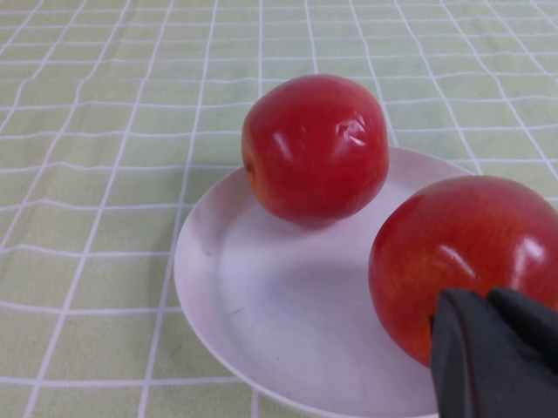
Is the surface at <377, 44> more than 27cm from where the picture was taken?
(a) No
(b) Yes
b

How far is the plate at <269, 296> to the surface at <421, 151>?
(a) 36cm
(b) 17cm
b

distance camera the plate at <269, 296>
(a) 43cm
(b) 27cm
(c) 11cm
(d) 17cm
b

